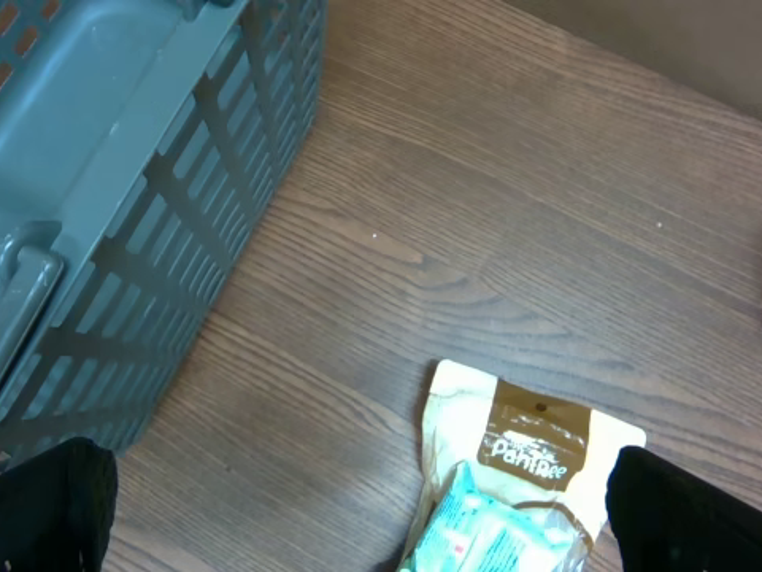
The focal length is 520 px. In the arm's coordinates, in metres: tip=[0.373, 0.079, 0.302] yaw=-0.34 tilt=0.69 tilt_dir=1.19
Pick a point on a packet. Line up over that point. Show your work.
Packet: at (521, 447)
Going straight down, the gripper lands at: (340, 423)
Error right in the picture ≈ 0.123 m
Error up in the picture ≈ -0.015 m
Picture right, in the arm's axes = (cos(yaw), sin(yaw)) = (cos(-0.34), sin(-0.34)) = (0.943, -0.333)
Picture up, in the arm's axes = (-sin(yaw), cos(yaw)) = (0.333, 0.943)
Move = error right * picture right + error up * picture up = 0.123 * (0.943, -0.333) + (-0.015) * (0.333, 0.943) = (0.111, -0.055) m
Target = tip + move = (0.373, 0.079) + (0.111, -0.055) = (0.484, 0.024) m
Distance to move = sqrt(0.111^2 + (-0.055)^2) = 0.124 m
Lined up already (within 0.02 m)? 0.124 >= 0.02, so no
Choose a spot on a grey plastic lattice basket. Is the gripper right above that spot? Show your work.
Grey plastic lattice basket: at (76, 132)
Going straight down, the gripper lands at: (340, 423)
Error right in the picture ≈ -0.219 m
Error up in the picture ≈ 0.229 m
Picture right, in the arm's axes = (cos(yaw), sin(yaw)) = (cos(-0.34), sin(-0.34)) = (0.943, -0.333)
Picture up, in the arm's axes = (-sin(yaw), cos(yaw)) = (0.333, 0.943)
Move = error right * picture right + error up * picture up = -0.219 * (0.943, -0.333) + 0.229 * (0.333, 0.943) = (-0.130, 0.289) m
Target = tip + move = (0.373, 0.079) + (-0.130, 0.289) = (0.243, 0.368) m
Distance to move = sqrt((-0.130)^2 + 0.289^2) = 0.317 m
Lined up (within 0.02 m)? 0.317 >= 0.02, so no
